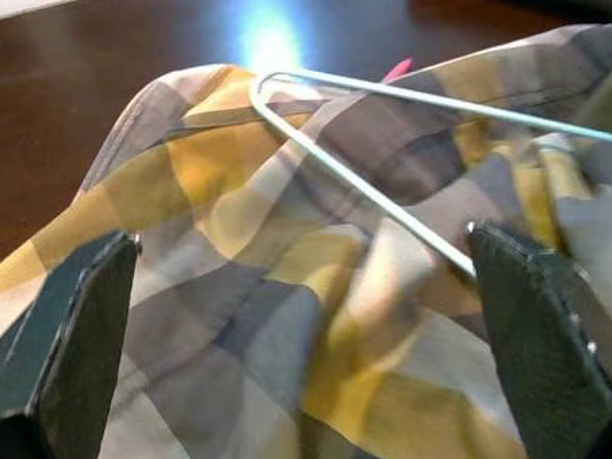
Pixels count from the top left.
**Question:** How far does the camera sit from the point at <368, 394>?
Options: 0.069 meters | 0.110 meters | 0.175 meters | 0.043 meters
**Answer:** 0.175 meters

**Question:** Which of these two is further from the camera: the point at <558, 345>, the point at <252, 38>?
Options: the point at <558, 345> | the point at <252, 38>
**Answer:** the point at <252, 38>

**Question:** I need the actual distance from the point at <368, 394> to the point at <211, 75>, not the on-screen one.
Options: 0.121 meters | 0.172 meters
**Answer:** 0.172 meters

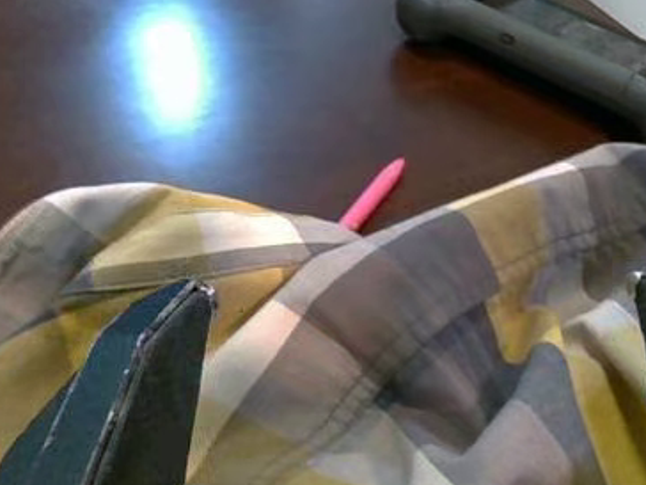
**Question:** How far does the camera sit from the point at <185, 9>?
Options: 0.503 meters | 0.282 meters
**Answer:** 0.503 meters

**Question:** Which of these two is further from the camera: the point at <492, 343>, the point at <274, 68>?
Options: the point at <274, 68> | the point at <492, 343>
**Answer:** the point at <274, 68>

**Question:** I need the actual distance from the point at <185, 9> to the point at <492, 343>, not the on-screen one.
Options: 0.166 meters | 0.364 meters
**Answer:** 0.364 meters

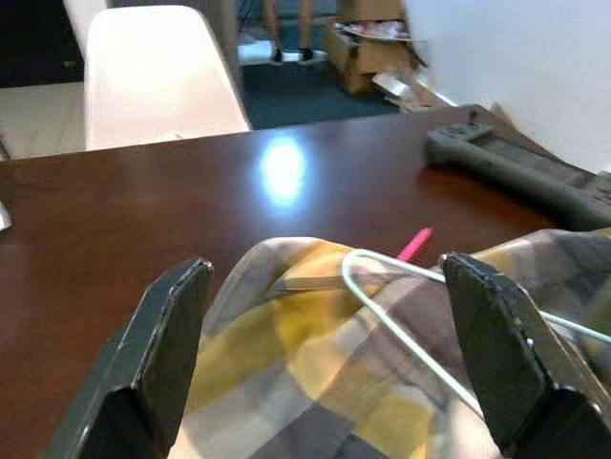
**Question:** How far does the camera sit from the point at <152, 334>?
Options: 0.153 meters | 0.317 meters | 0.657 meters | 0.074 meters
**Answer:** 0.074 meters

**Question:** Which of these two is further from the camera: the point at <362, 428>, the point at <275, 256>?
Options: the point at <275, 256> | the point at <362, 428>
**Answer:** the point at <275, 256>

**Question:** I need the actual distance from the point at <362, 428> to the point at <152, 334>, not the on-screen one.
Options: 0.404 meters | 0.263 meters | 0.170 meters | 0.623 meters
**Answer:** 0.170 meters

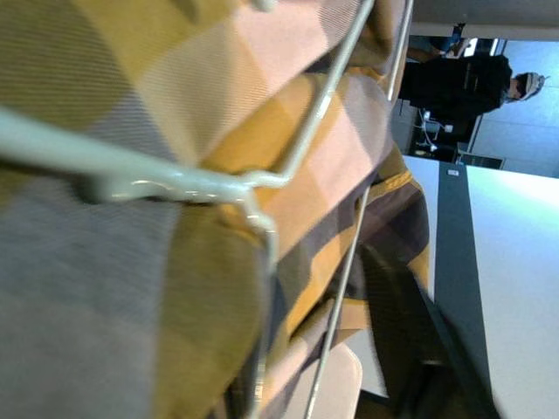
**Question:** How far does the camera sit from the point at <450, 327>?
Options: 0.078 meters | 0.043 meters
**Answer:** 0.078 meters

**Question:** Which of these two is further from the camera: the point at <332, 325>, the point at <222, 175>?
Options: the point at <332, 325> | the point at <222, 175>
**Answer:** the point at <332, 325>

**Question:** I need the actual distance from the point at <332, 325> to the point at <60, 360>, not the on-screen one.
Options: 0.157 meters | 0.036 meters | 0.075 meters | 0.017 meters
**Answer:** 0.157 meters

